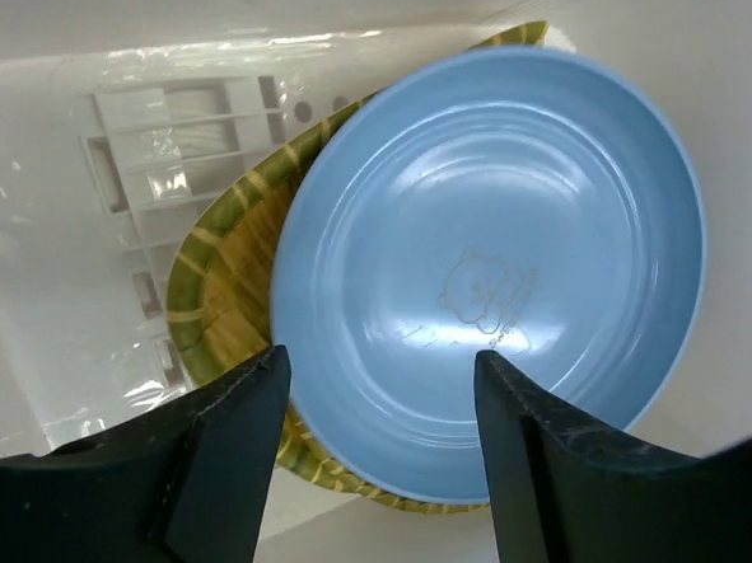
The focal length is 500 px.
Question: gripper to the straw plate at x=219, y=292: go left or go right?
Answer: left

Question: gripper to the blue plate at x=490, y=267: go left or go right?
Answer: right

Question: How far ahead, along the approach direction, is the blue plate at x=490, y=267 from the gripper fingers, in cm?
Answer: 6.7

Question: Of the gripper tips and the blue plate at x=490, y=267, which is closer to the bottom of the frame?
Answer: the gripper tips

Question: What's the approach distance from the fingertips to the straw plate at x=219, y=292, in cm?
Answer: 3.9

